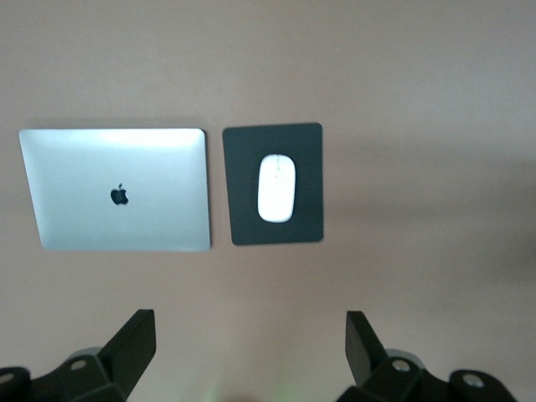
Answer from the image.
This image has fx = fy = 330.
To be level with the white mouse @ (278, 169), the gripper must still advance 37 cm.
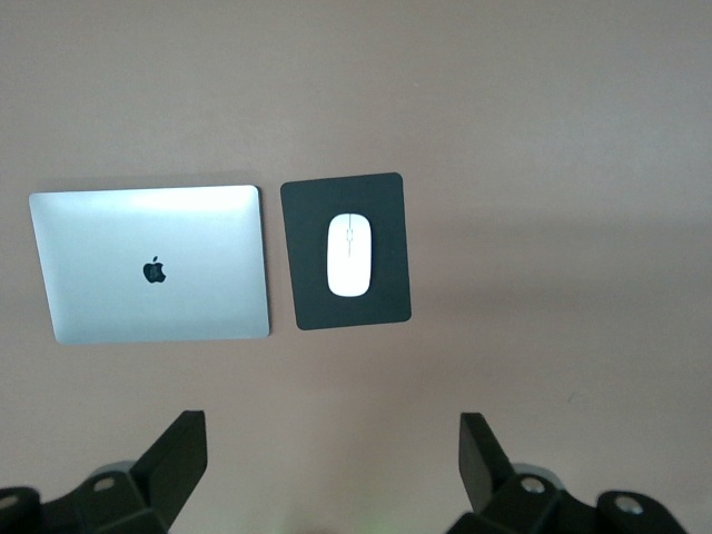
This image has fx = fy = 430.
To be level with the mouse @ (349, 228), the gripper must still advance 41 cm.
